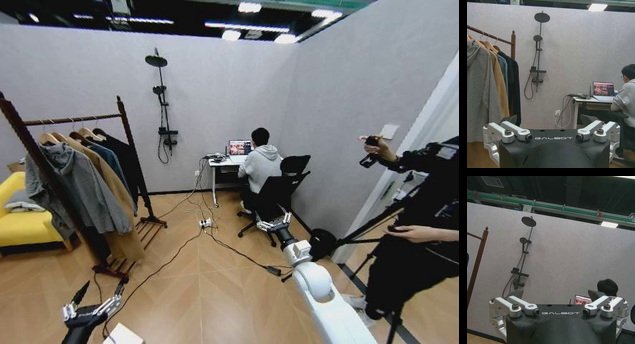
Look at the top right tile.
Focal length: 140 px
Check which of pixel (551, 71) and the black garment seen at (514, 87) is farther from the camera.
pixel (551, 71)
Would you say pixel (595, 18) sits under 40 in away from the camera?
no
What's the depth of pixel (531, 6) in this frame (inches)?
88.4
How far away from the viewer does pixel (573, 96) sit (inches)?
87.3
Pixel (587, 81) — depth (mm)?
2498
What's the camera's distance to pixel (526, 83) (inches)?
95.7
